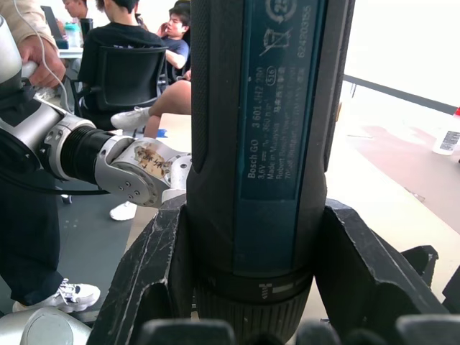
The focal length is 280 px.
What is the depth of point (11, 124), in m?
0.243
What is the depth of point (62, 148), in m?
0.260
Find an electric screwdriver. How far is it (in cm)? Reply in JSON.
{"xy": [269, 57], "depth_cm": 5.6}
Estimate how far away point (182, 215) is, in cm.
7.6
